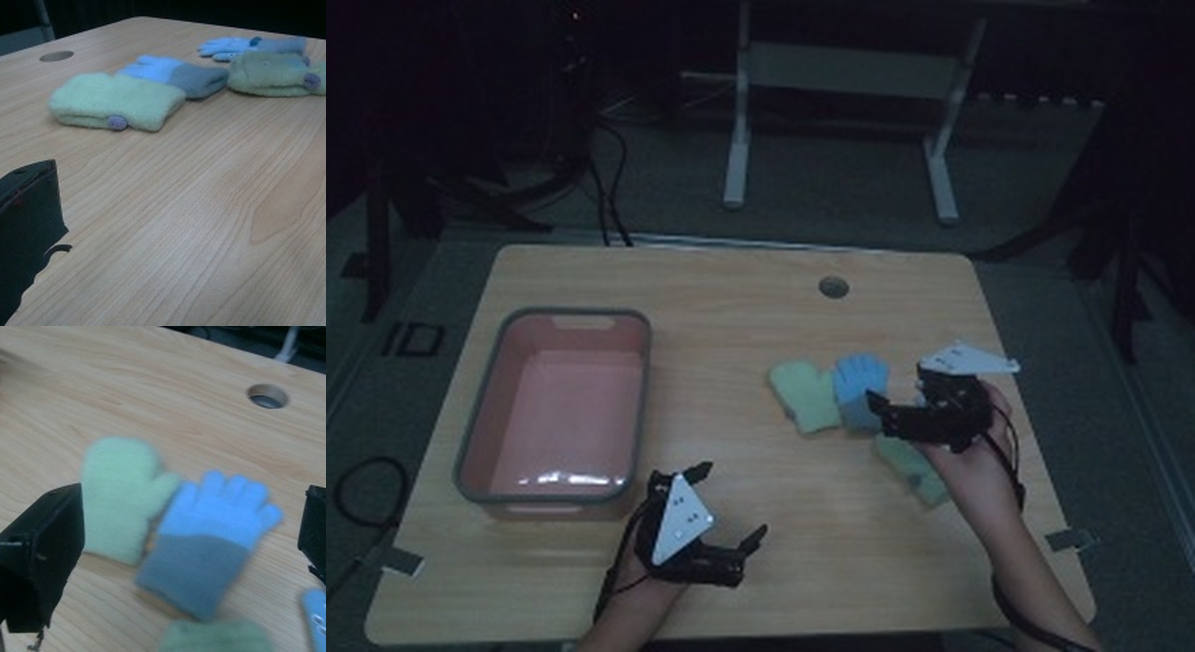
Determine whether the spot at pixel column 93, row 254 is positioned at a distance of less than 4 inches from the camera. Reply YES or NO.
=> NO.
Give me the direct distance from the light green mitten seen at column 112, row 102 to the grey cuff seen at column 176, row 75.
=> Approximately 3.4 inches.
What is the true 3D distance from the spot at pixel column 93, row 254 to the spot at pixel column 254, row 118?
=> Approximately 6.8 inches.
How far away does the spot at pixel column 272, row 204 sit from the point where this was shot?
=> Approximately 6.7 inches.
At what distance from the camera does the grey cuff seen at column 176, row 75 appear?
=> Approximately 12.1 inches.
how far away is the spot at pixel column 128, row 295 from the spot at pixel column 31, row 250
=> Approximately 2.8 inches.
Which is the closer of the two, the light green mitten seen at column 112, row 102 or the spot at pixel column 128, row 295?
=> The spot at pixel column 128, row 295.
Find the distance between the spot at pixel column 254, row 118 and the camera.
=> Approximately 9.9 inches.
